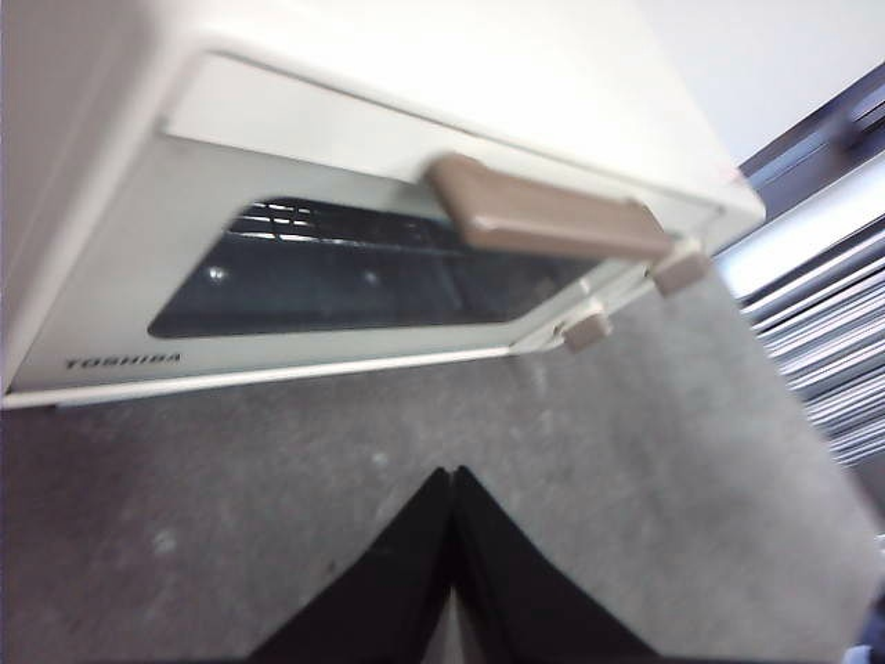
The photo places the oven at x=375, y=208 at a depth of 20.2cm.
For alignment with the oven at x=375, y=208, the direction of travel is left.
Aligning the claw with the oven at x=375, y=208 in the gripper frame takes 2.6cm left and 3.8cm up.
